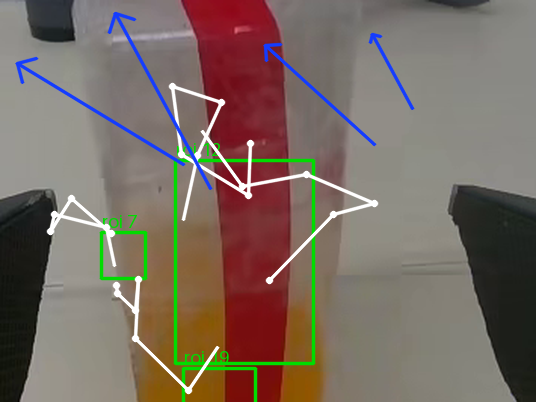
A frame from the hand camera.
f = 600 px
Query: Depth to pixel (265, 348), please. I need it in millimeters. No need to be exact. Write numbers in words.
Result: One hundred twelve millimetres.
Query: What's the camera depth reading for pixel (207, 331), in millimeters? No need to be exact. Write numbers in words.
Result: One hundred eight millimetres.
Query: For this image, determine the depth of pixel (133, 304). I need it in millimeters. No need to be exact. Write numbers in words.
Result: One hundred eight millimetres.
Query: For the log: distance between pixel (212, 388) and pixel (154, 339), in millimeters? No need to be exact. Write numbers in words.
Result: Fifteen millimetres.
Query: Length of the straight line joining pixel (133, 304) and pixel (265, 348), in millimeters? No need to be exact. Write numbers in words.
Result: Twenty-five millimetres.
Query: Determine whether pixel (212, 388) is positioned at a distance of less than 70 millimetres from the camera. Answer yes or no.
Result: No.
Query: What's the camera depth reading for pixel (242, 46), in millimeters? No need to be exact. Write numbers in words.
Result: Eighty-two millimetres.
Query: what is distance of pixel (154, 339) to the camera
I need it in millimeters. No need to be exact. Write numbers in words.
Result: One hundred ten millimetres.
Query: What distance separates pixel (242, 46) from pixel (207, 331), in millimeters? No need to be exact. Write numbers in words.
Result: Fifty-two millimetres.
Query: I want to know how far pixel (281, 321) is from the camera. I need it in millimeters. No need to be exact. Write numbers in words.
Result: One hundred ten millimetres.
